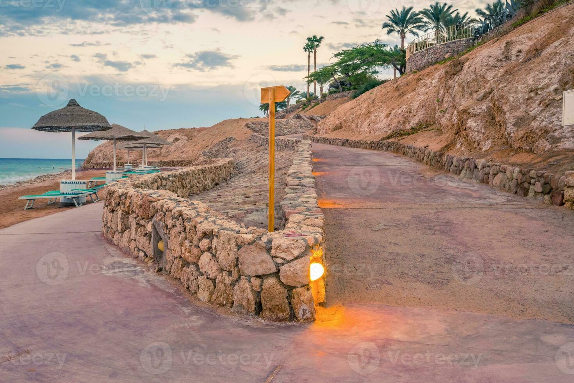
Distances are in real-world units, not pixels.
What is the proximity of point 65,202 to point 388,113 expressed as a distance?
17358mm

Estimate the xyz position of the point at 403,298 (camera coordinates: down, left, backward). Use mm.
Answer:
(1126, -1229, -4387)

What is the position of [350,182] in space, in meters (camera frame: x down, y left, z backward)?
(-0.24, -1.65, -10.89)

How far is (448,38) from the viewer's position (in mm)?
27672

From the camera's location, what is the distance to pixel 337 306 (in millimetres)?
4242

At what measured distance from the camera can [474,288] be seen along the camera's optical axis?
14.9 feet

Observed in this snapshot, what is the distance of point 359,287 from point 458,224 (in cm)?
287

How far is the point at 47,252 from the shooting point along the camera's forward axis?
6.98 m

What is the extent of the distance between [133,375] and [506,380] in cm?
262

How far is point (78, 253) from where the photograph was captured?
22.8ft

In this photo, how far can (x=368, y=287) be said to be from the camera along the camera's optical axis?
15.3 feet

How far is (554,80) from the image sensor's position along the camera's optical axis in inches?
384

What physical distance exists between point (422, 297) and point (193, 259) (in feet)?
8.53

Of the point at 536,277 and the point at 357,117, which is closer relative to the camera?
the point at 536,277

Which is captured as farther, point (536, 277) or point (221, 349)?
point (536, 277)

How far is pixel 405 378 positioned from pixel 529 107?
31.1 feet

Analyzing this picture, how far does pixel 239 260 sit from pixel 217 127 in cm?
4995

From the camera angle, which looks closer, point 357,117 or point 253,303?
point 253,303

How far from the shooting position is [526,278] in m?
4.75

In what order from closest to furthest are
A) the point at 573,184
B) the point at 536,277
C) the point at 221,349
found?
the point at 221,349 → the point at 536,277 → the point at 573,184

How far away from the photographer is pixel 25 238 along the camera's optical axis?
8.18 meters

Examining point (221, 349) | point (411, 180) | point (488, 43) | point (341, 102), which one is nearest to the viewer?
point (221, 349)

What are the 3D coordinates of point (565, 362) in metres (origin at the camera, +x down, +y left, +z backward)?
(1.24, -2.03, -3.04)
